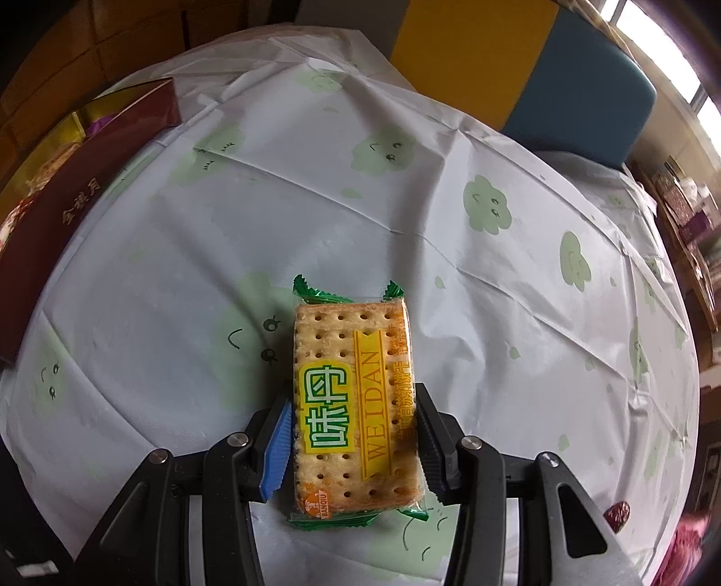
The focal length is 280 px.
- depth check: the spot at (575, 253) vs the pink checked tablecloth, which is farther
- There isn't a pink checked tablecloth in this view.
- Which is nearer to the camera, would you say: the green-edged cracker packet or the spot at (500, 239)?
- Comparing the green-edged cracker packet with the spot at (500, 239), the nearer to the camera is the green-edged cracker packet.
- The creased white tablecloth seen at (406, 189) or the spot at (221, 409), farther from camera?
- Between the creased white tablecloth seen at (406, 189) and the spot at (221, 409), the one lying at greater depth is the creased white tablecloth seen at (406, 189).
